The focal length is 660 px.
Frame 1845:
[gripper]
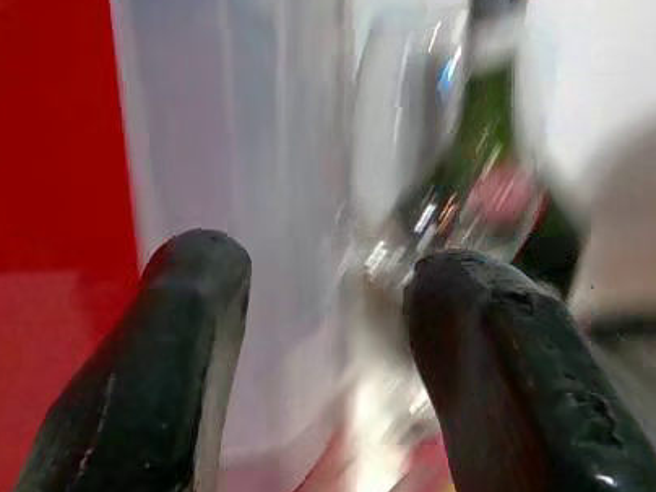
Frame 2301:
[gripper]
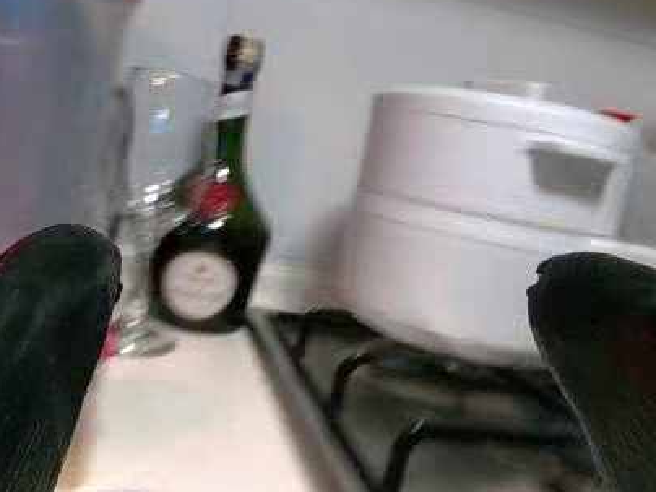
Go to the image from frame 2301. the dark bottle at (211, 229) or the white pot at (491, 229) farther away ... dark bottle
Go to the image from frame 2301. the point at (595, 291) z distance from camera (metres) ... 0.09
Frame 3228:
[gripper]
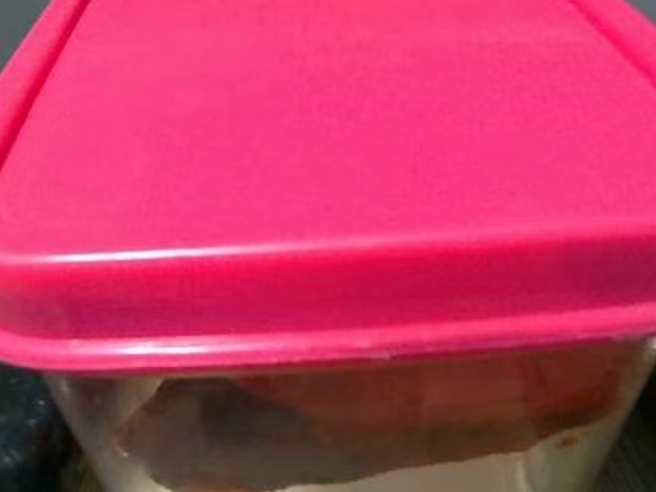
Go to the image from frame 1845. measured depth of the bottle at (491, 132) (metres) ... 0.32
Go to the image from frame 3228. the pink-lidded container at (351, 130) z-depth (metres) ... 0.06
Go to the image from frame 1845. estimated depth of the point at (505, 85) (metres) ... 0.32
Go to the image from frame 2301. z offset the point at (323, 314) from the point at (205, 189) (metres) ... 0.08
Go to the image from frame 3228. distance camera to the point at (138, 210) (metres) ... 0.05
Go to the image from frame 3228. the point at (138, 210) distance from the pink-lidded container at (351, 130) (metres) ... 0.02
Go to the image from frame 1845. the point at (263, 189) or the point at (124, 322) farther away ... point at (263, 189)
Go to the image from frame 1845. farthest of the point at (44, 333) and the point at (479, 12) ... point at (479, 12)
